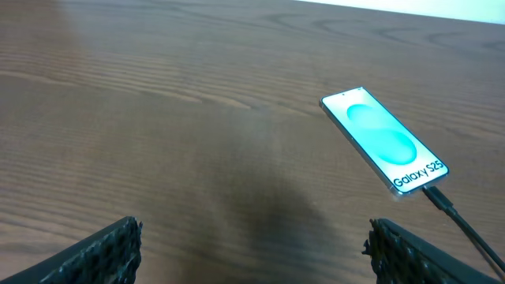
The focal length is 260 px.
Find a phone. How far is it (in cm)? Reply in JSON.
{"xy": [407, 166], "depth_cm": 25.9}
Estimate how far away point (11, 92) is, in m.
0.304
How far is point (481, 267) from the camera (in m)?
0.207
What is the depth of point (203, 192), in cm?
23.6
